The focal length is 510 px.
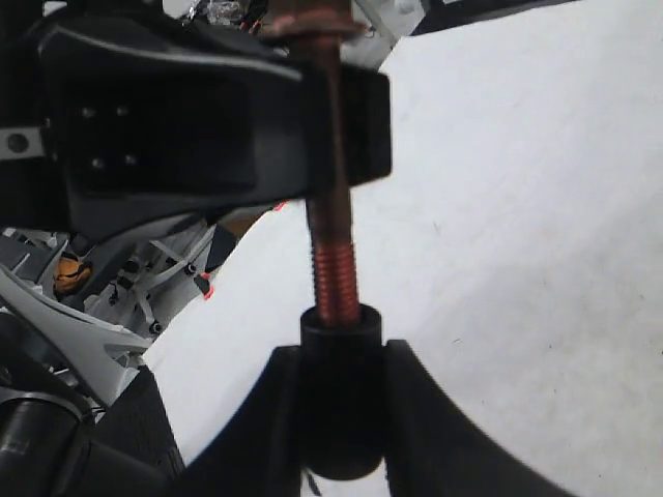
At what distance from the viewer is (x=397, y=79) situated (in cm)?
73.2

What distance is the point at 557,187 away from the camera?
38.7 cm

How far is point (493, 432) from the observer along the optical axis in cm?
30.1

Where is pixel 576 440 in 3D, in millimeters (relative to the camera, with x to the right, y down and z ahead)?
(125, 110, 268)

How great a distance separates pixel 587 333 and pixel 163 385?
509 mm

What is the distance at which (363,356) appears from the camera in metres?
0.10

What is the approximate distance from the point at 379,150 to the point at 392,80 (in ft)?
2.19

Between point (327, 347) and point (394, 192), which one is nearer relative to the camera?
point (327, 347)

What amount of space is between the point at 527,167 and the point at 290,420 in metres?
0.38

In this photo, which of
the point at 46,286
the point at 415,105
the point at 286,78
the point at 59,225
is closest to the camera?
the point at 286,78

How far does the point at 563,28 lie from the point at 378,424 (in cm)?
52.5

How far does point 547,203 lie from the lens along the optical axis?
0.38 m

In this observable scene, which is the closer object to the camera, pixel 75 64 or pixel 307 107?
pixel 307 107

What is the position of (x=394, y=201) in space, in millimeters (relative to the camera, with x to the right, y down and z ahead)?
(61, -31, 533)

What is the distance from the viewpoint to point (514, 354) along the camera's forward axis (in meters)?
0.32

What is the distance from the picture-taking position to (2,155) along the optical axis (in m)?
0.13

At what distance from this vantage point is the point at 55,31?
0.390ft
